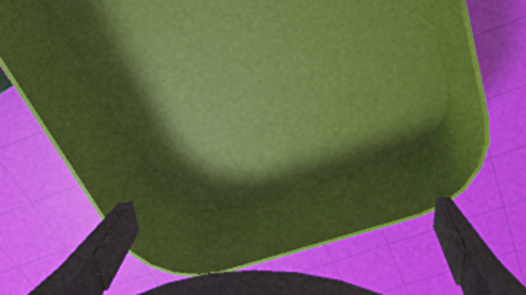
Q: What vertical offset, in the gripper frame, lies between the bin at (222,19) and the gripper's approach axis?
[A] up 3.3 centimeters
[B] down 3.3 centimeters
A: A
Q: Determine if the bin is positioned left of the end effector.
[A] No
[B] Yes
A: B
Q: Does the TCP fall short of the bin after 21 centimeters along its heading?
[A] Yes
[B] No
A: B
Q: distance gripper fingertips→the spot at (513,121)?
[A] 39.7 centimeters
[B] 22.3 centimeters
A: B
